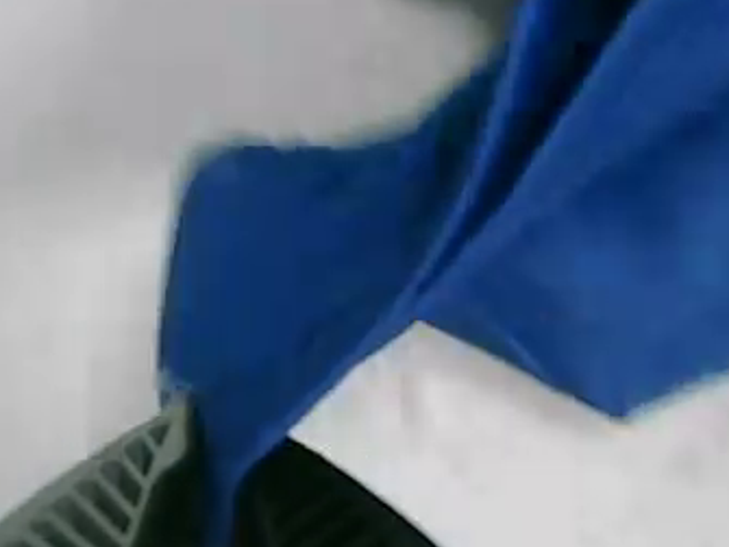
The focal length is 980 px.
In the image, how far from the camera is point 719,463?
0.845 ft

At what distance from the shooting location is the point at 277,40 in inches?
9.93

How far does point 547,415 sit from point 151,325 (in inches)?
4.25

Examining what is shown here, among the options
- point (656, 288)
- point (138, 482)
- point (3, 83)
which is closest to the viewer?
point (138, 482)

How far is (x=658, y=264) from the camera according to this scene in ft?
0.742

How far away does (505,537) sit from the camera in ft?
0.876

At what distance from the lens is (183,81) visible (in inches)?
10.09

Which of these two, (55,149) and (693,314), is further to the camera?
(55,149)

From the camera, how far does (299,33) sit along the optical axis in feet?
0.825

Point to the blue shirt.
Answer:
[653,164]

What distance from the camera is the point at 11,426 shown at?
27.7 cm

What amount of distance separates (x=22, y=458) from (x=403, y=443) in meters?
0.110

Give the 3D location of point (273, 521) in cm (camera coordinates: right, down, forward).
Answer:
(-1.0, 2.8, 11.2)

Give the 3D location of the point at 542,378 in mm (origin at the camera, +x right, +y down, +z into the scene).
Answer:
(42, 25, 242)

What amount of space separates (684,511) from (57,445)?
16.9cm

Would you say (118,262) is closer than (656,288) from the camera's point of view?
No

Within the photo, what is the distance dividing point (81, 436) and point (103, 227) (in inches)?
2.40

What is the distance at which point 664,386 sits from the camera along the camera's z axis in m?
0.232
